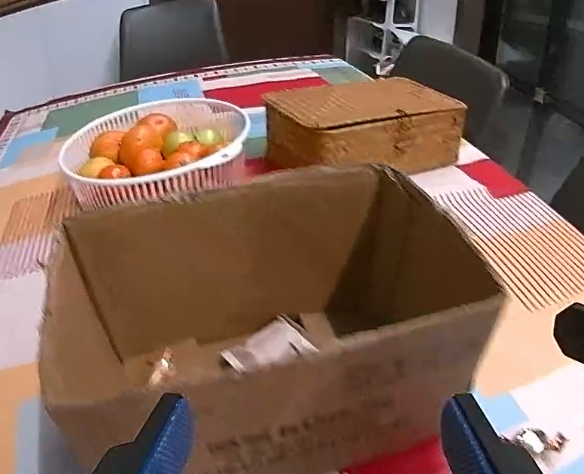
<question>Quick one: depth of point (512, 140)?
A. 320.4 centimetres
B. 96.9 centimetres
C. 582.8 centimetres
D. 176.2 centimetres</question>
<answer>D</answer>
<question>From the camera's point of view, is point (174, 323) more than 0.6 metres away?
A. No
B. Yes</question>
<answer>A</answer>
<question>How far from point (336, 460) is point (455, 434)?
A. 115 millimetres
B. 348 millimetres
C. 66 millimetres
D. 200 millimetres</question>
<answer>D</answer>
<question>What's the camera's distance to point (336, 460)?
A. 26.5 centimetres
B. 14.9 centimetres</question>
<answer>A</answer>
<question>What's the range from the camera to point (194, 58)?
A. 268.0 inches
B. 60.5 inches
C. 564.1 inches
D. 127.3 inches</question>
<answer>B</answer>
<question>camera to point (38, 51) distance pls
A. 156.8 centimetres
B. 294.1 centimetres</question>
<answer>A</answer>
